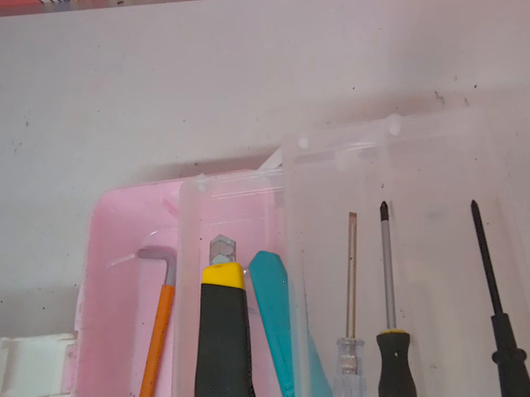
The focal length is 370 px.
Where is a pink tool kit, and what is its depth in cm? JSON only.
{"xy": [108, 239], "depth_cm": 32.3}
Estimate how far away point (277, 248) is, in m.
0.275
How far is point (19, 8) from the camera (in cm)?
52.3
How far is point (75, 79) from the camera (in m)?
0.456
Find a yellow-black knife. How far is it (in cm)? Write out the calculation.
Position in the image: (222, 376)
Edges: (196, 371), (251, 368)
Size in pixels = sqrt((251 - 196)^2 + (371 - 368)^2) = 55 px
Real size ≈ 3.5 cm
Distance = focal length * real size / size in pixels = 370 * 3.5 / 55 = 23.5 cm
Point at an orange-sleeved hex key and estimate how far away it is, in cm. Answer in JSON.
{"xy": [147, 388], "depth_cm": 32.1}
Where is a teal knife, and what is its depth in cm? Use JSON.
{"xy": [276, 318], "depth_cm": 24.7}
